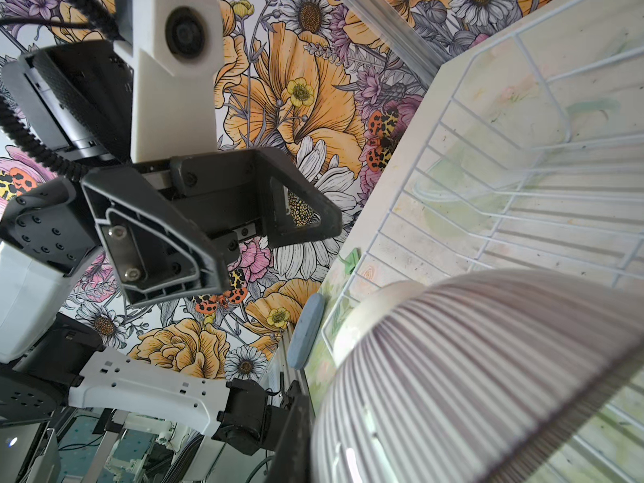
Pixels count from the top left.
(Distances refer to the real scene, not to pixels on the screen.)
point (x=11, y=86) → point (x=588, y=432) length ... 43.6 centimeters
dist point (x=601, y=134) to point (x=569, y=222) ... 8.8 centimeters
point (x=324, y=215)/point (x=601, y=134) farther from lens ... Point (x=601, y=134)
